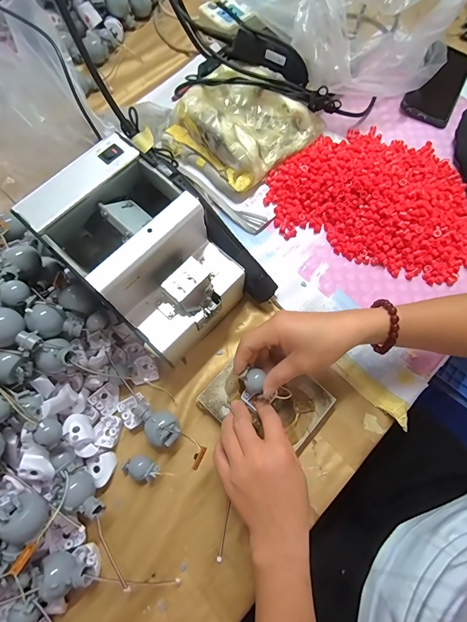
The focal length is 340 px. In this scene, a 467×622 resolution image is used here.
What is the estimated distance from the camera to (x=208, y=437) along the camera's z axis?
0.388 m

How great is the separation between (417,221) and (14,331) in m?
0.493

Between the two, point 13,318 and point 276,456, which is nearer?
point 276,456

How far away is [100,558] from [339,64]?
659 mm

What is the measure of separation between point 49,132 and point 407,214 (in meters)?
0.472

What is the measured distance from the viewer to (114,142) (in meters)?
0.344

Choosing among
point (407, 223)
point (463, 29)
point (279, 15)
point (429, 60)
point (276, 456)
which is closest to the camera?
point (276, 456)

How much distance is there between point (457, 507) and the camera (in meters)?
0.401

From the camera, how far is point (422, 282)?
0.454 m

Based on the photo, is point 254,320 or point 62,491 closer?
point 62,491

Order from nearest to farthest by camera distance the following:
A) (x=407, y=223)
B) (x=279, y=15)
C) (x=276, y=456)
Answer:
(x=276, y=456) < (x=407, y=223) < (x=279, y=15)

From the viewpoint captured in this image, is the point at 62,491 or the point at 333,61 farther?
the point at 333,61

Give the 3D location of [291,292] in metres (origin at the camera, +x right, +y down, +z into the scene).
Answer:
(0.076, -0.024, 0.449)

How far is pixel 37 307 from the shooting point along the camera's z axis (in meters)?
0.349

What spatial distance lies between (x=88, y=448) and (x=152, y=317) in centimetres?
15.8

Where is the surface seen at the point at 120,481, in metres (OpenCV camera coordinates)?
(-0.122, 0.184, 0.374)

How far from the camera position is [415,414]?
0.517 metres

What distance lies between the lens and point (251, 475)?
29.5cm

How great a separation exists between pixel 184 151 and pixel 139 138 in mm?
115

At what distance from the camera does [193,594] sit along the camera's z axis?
1.137 ft

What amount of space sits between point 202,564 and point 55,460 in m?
0.184

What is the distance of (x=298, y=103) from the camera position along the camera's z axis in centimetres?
49.8

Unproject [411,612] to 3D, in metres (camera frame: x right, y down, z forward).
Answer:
(0.178, 0.302, 0.338)
